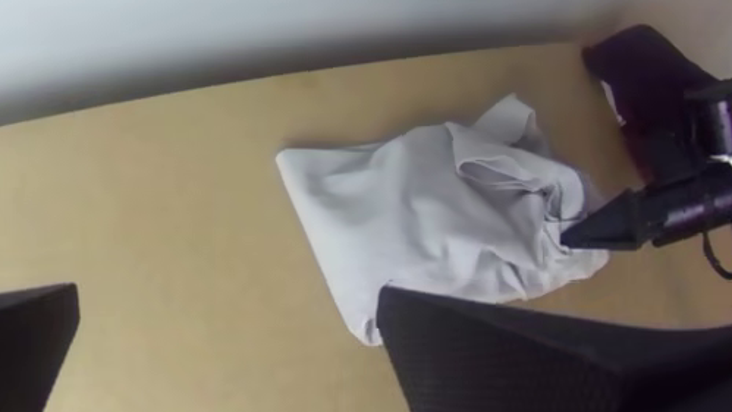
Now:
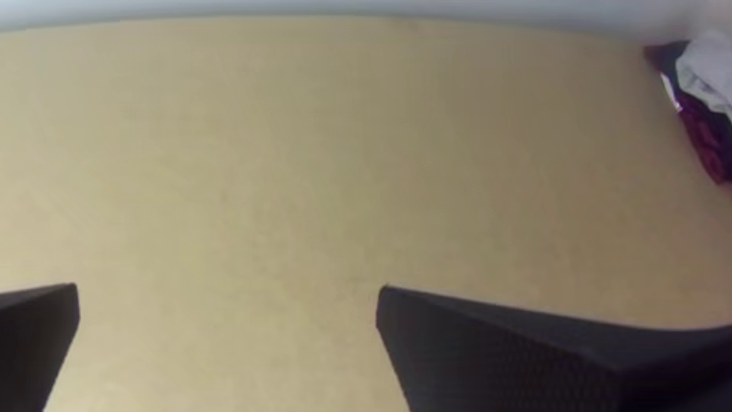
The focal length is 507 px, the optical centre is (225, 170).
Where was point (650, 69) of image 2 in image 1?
[589, 76]
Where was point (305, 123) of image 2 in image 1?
[181, 243]
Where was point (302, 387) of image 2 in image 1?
out of view
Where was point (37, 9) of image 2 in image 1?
out of view
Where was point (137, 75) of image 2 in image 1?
[1, 202]
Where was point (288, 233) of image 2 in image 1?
[166, 382]
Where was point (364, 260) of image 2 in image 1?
[248, 400]
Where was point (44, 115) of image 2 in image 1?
out of view
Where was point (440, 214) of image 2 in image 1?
[333, 332]
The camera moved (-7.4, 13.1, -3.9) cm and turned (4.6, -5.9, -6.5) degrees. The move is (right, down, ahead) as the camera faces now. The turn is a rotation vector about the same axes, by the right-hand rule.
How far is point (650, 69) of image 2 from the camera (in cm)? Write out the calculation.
Match in image 1: (589, 76)
Lens distortion: too large to triangulate
Depth by eye ≈ 58.8 cm
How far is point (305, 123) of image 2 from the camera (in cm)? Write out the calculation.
Match in image 1: (181, 243)
Lens distortion: small
With the camera's turn undone = (181, 243) rotated by (-4.6, 5.9, 6.5) degrees = (223, 282)
Parallax in y = 282 - 123 = 159 px
Pixels from centre = 282 - 170 = 112 px
Depth = (focal length × move down - pixels from centre × move ahead) / parallax = (507 × 13.1 - 112 × (-3.9)) / 159 = (6641.7 - (-436.8)) / 159 = 7078.5 / 159 = 44.5 cm
